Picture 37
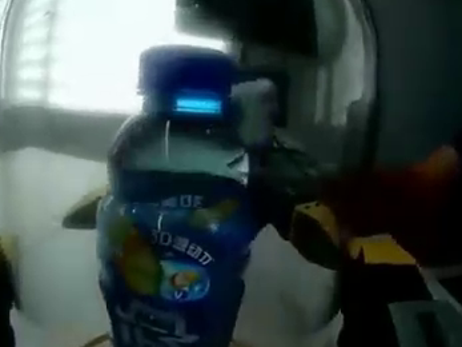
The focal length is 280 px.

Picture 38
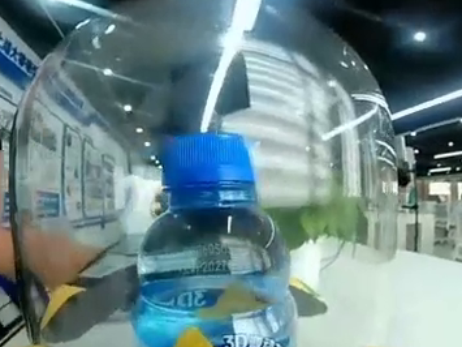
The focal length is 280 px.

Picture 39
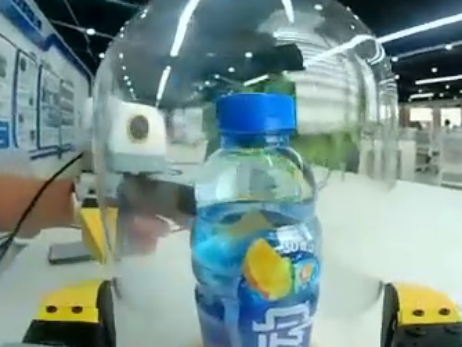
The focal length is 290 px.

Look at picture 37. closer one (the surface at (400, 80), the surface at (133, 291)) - the surface at (133, 291)
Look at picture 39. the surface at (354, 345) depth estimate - 9.0 inches
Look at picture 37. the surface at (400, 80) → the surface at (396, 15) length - 12.8 inches
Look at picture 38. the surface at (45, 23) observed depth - 78.2 inches
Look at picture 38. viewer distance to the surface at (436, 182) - 163.2 inches
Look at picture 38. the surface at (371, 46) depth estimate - 107.2 inches
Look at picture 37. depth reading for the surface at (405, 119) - 44.4 inches
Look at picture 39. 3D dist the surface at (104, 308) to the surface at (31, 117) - 141.4 inches
